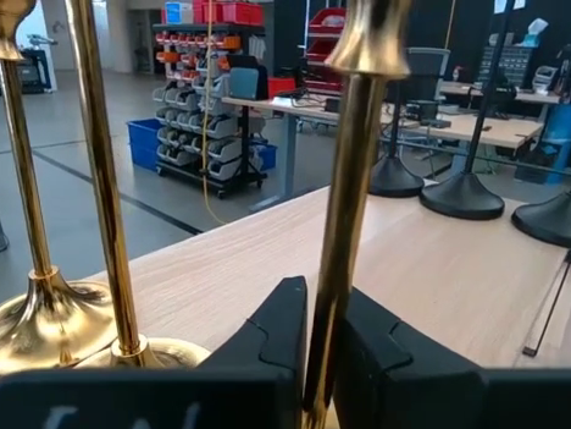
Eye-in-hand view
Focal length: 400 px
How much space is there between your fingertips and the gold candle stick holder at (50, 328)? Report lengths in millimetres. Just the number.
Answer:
111
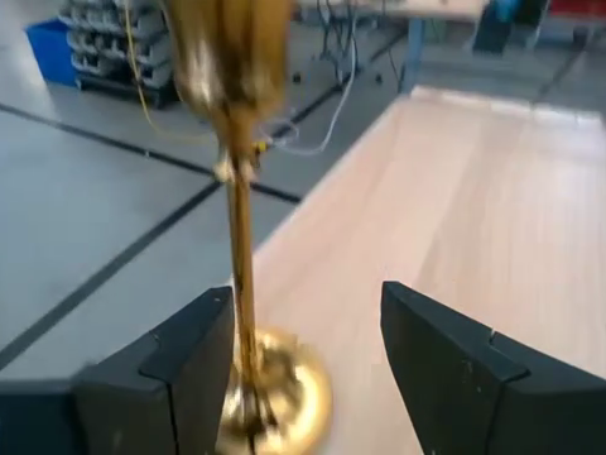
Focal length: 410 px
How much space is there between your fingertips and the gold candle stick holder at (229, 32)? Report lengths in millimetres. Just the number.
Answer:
68
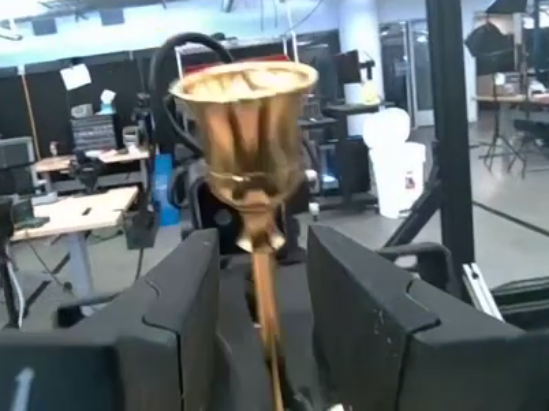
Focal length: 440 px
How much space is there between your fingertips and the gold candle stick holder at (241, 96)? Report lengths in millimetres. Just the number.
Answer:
37
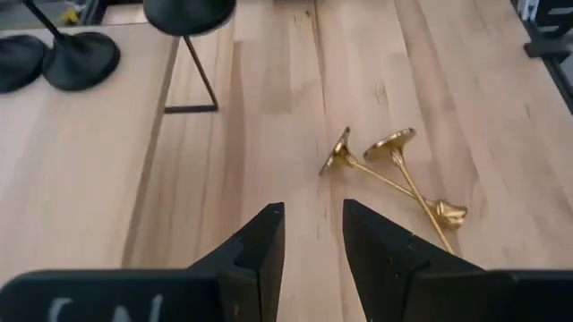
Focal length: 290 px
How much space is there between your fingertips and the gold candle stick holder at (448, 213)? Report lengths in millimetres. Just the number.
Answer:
264
